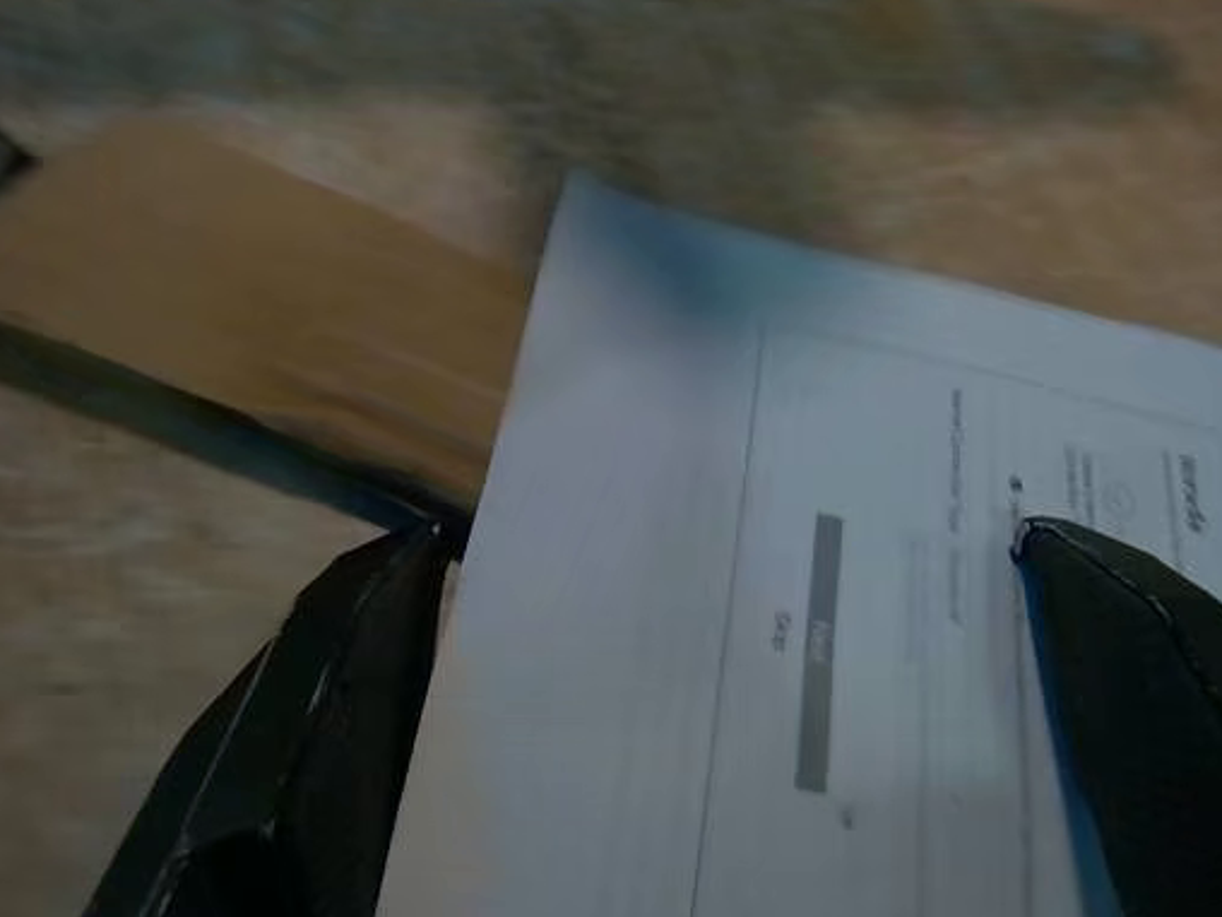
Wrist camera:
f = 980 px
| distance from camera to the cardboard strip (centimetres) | 11.4 |
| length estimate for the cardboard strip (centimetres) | 6.6 |
